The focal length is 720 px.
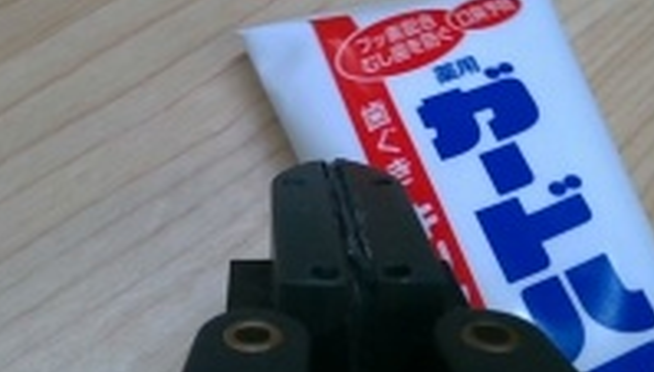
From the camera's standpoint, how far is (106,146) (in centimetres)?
12.7

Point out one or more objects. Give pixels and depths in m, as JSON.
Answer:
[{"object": "tube", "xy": [527, 146], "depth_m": 0.132}]

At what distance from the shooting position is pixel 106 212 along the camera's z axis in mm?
123

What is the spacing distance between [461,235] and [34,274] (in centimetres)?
7.3

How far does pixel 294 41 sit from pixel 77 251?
0.179 ft

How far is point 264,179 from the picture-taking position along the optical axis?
5.12 inches

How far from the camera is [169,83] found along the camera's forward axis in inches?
5.24

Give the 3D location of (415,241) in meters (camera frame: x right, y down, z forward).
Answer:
(0.010, 0.006, 0.083)

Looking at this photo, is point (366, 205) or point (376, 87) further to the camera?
point (376, 87)

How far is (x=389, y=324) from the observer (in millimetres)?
78

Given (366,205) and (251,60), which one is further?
(251,60)

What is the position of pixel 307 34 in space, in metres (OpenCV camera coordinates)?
(-0.004, -0.028, 0.132)

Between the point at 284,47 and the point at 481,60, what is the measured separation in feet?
0.120

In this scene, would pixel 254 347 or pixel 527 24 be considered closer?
pixel 254 347

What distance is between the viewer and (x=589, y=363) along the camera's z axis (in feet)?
0.368

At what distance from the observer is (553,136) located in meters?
0.134

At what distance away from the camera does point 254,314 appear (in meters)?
0.074

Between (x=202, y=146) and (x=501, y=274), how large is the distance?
57mm
